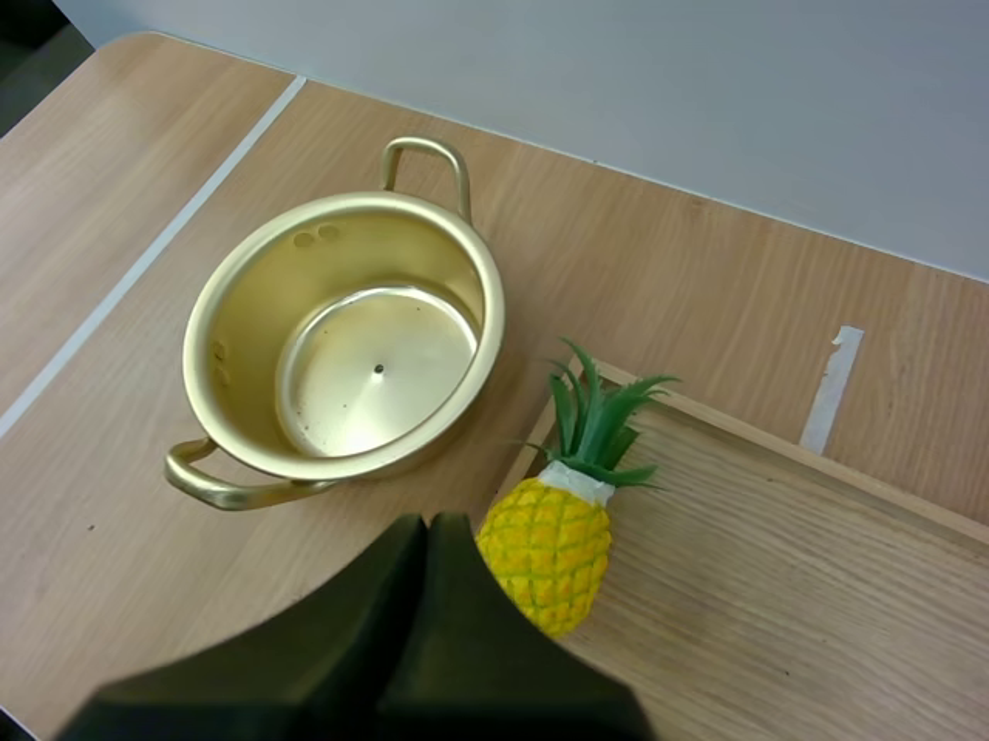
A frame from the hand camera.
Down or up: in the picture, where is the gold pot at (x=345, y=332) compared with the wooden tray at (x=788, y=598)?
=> up
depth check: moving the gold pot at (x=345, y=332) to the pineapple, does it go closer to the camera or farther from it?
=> closer
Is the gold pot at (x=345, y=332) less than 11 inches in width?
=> yes
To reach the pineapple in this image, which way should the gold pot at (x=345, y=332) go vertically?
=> down
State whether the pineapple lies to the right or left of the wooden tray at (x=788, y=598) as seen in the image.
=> left
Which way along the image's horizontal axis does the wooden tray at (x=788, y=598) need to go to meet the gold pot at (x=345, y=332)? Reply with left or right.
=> left
